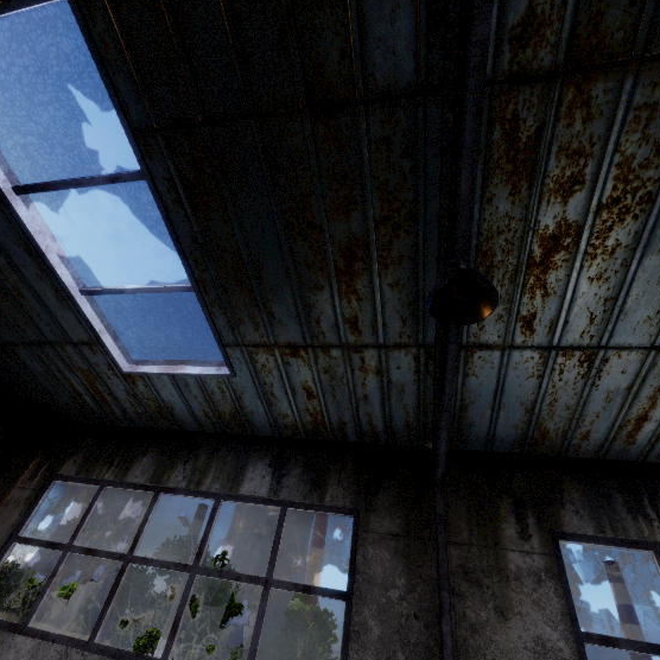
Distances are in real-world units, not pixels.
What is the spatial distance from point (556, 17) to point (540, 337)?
294 centimetres

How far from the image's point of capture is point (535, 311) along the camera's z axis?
4132 millimetres

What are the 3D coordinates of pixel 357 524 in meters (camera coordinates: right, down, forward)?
(0.38, 2.73, 5.48)

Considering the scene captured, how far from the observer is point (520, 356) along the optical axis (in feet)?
15.0

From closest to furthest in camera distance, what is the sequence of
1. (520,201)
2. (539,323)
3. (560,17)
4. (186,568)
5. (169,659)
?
(560,17) < (520,201) < (539,323) < (169,659) < (186,568)

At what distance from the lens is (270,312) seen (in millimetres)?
4738

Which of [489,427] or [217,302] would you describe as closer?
[217,302]

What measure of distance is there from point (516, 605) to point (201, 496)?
450 centimetres

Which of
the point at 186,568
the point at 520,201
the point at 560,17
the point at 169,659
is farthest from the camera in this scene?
the point at 186,568

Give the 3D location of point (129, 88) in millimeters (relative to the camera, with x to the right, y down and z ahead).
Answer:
(-1798, -2166, 3260)

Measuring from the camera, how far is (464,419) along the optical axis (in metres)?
5.47

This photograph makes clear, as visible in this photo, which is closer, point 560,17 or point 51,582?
point 560,17

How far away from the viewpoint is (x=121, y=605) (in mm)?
20452

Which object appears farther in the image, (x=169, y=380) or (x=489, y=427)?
(x=169, y=380)

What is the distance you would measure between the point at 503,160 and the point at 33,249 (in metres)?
5.47

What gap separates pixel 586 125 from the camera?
2964mm

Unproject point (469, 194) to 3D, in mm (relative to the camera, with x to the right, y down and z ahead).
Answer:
(838, -825, 2304)

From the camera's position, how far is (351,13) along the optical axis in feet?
8.89

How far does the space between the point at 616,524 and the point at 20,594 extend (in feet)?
124

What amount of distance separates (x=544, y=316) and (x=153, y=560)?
20.1ft

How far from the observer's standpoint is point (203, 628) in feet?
69.0

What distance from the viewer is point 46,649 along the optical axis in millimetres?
4926

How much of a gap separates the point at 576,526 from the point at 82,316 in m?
7.22
